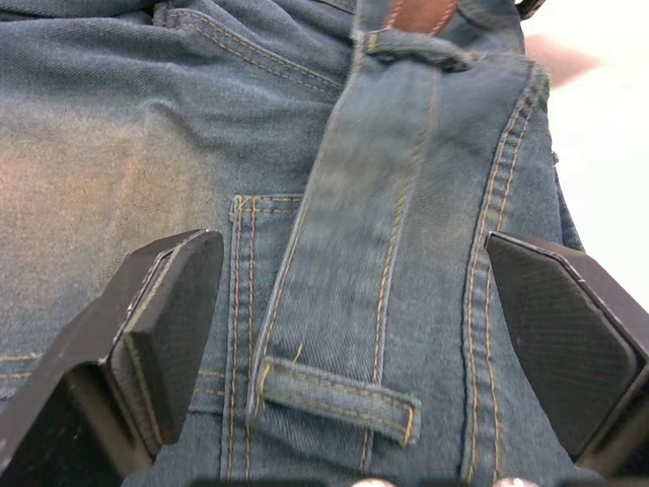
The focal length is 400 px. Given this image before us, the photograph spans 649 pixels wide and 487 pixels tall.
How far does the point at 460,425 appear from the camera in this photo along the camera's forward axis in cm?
13.9

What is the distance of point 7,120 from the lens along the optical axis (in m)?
0.192

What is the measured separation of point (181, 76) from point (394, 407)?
0.623ft

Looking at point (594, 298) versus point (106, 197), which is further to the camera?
point (106, 197)

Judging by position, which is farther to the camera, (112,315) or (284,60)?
(284,60)

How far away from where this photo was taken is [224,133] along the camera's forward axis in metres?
0.197

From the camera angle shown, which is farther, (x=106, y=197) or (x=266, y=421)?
(x=106, y=197)

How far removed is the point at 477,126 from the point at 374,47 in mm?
70

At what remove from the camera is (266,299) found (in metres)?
0.153

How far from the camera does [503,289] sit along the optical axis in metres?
0.095

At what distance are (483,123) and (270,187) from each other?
0.109m

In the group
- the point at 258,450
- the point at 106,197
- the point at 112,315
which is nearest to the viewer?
the point at 112,315

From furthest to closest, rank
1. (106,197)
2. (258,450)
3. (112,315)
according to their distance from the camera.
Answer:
(106,197)
(258,450)
(112,315)

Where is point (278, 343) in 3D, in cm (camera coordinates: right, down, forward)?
(-1.7, 3.6, 14.3)

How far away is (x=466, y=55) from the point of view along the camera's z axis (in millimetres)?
216

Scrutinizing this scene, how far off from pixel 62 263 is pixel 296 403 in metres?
0.108

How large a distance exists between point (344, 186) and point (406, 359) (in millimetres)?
78

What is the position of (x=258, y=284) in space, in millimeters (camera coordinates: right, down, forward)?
(-26, 16, 157)

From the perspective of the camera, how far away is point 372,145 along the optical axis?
18.7cm

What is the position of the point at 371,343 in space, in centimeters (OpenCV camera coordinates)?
(1.7, 3.7, 14.9)

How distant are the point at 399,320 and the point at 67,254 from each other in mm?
135

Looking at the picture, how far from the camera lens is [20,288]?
14.9cm

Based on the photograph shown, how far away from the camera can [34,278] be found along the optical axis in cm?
15.2
